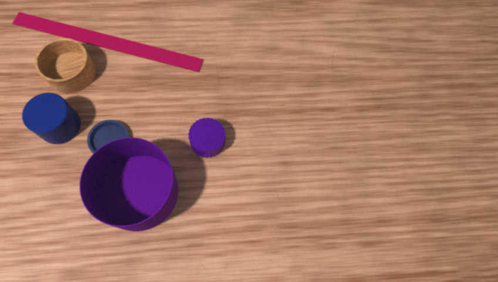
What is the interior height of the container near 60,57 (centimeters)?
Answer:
2.9
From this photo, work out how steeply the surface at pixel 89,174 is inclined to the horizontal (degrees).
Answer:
89
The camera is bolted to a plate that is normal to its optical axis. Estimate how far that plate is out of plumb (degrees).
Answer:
70
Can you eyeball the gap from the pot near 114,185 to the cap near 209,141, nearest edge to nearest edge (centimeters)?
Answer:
3.8
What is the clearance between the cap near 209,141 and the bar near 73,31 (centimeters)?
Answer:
8.7
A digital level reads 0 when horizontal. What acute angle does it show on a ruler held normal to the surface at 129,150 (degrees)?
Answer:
2
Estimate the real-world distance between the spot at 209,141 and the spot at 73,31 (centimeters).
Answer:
28.4
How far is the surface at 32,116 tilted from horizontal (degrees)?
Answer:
0
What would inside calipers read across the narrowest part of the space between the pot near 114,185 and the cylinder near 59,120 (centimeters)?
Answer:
7.0
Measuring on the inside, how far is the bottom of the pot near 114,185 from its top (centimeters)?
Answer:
6.4
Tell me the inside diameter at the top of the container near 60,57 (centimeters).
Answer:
6.3
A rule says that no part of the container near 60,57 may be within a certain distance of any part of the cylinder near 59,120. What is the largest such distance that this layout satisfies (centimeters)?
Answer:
2.1
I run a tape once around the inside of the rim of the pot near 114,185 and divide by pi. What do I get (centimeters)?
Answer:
10.3
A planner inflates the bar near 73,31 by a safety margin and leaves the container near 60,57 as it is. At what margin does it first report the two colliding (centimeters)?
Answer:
2.0
